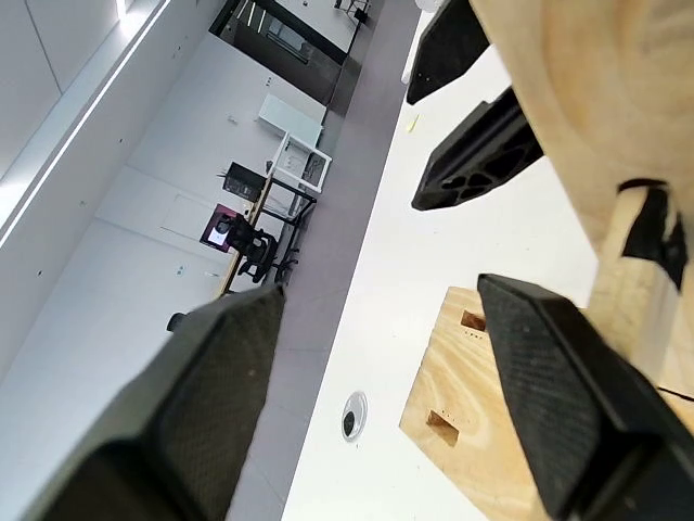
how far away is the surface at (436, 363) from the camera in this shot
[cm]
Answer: 21.6 centimeters from the camera.
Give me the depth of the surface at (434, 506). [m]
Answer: About 0.228 meters from the camera.
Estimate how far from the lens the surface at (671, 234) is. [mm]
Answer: It's 68 millimeters away.
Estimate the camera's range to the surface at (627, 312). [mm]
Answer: Maybe 64 millimeters.
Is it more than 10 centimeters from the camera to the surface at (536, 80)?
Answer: No
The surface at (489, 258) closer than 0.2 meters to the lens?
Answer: No
